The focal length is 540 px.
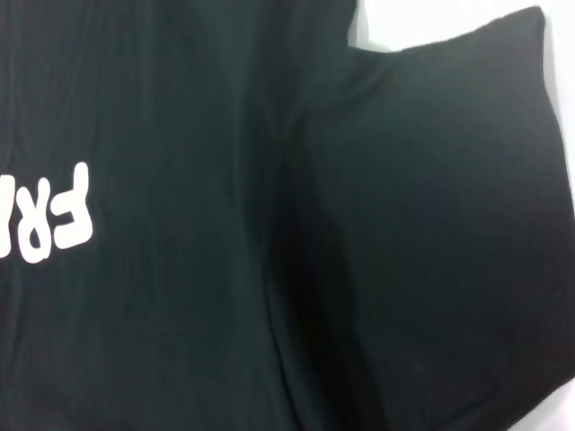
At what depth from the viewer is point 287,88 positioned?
24.1cm

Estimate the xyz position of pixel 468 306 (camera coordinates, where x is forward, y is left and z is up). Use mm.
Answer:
(187, -60, -31)

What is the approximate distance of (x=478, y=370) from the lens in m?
0.183

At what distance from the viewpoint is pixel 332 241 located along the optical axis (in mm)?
219

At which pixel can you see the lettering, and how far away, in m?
(83, 224), 0.309 m

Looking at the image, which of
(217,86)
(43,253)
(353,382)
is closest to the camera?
(353,382)

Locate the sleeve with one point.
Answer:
[448,224]

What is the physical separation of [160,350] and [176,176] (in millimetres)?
86

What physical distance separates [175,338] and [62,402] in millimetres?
91

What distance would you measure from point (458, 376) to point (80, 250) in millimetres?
216

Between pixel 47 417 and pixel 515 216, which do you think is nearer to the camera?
pixel 515 216

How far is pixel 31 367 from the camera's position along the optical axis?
1.046 ft

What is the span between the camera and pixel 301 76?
0.238 m

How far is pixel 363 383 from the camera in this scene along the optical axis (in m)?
0.205

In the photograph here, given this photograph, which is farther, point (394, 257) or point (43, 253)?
point (43, 253)

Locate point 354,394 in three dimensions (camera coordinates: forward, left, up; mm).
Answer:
(206, -23, -67)

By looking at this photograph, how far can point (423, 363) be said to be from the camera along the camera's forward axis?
0.194 m

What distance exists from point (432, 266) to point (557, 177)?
1.97 inches

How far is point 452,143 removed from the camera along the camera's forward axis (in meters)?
0.197
